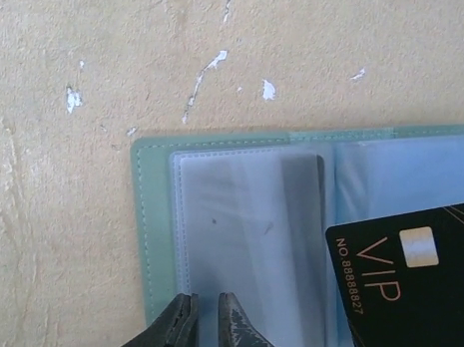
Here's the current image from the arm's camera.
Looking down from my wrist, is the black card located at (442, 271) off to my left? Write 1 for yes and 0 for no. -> 0
